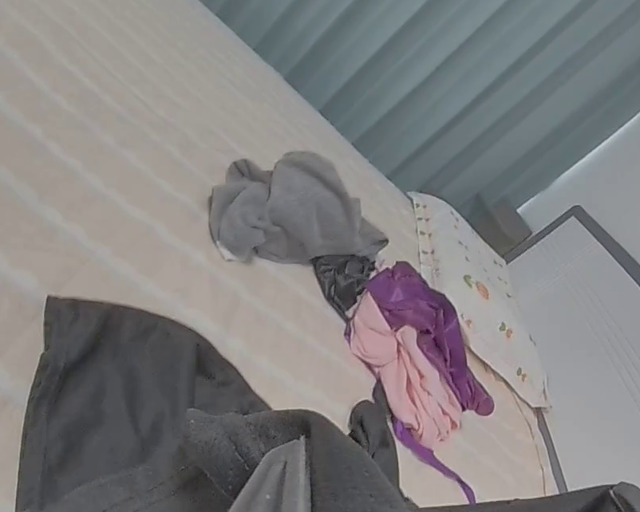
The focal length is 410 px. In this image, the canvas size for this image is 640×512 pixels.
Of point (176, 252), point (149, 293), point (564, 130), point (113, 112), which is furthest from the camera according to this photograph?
point (564, 130)

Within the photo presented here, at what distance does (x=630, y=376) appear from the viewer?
804 mm

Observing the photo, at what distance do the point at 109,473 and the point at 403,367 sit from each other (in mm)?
399

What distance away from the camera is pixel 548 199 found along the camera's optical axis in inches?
62.31

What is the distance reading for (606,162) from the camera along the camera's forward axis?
4.647 ft

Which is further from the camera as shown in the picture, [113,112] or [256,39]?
[256,39]

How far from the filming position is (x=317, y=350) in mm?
504

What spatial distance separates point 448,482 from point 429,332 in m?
0.211

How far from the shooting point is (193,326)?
0.384 m

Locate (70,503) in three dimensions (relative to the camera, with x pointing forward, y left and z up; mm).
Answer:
(188, 137, -139)

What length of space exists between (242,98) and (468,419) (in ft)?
2.579

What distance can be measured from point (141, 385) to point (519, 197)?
176.8 cm

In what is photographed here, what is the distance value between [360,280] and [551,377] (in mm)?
709

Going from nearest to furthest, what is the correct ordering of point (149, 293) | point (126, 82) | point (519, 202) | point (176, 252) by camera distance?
point (149, 293) < point (176, 252) < point (126, 82) < point (519, 202)

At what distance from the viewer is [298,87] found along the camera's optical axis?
5.189ft

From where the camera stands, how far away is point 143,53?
649 mm

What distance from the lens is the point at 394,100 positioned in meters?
1.565

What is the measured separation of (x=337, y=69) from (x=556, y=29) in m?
0.879

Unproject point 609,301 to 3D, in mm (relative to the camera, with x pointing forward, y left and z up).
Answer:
(993, -792, -130)

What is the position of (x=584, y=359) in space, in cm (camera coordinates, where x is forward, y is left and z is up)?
(93.8, -67.6, -26.8)

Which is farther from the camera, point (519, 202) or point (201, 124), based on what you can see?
point (519, 202)

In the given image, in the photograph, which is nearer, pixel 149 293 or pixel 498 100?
pixel 149 293

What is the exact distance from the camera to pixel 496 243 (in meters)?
1.535
